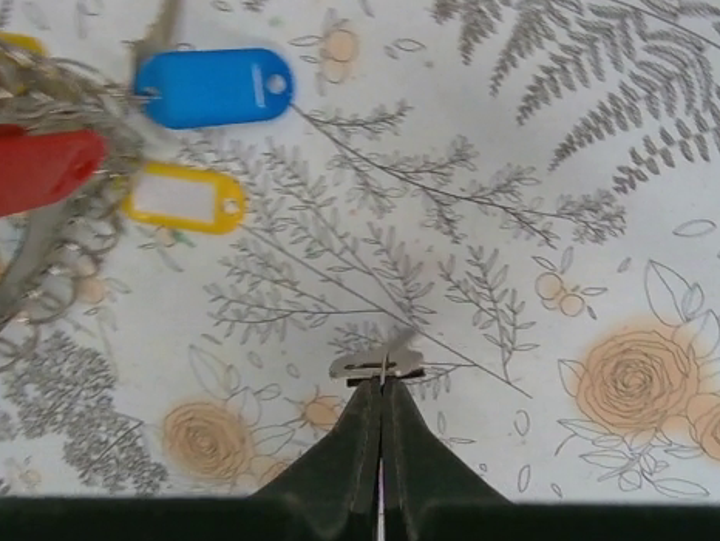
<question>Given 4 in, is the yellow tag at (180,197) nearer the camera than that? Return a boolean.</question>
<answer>false</answer>
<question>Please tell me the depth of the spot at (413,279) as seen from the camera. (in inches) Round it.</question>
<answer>9</answer>
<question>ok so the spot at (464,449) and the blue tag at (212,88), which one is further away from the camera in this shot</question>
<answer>spot at (464,449)</answer>
